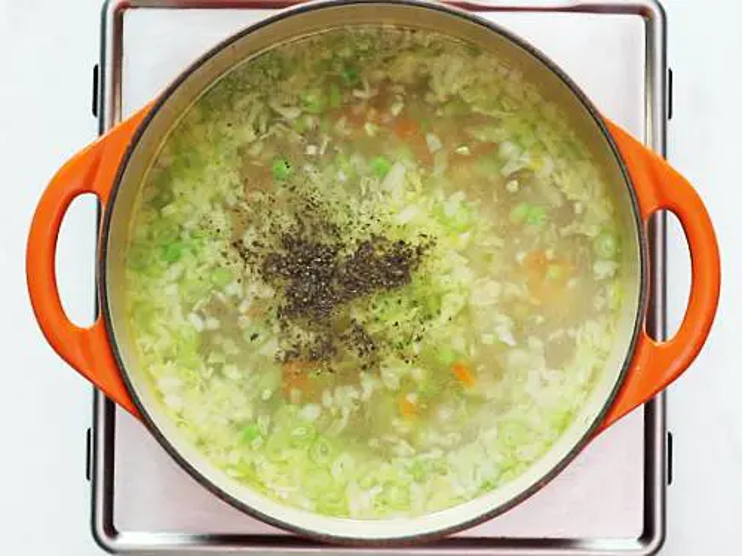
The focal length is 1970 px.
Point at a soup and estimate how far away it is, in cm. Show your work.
Location: (371, 272)
Opposite edges: (126, 298), (616, 249)
Size in pixels = √((616 − 126)² + (298 − 249)²) = 492 px
Physical size ≈ 22.8 cm
Distance from the camera = focal length × physical size ÷ size in pixels = 1970 × 22.8 ÷ 492 = 91.3 cm
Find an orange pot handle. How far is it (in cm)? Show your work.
Location: (43, 260)
Opposite edges: (73, 366), (82, 150)
Size in pixels = √((82 − 73)² + (366 − 150)²) = 216 px
Physical size ≈ 9.6 cm
Distance from the camera = focal length × physical size ÷ size in pixels = 1970 × 9.6 ÷ 216 = 87.6 cm
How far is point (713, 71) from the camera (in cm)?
97.7
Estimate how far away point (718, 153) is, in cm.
97.4
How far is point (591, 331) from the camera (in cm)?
91.3
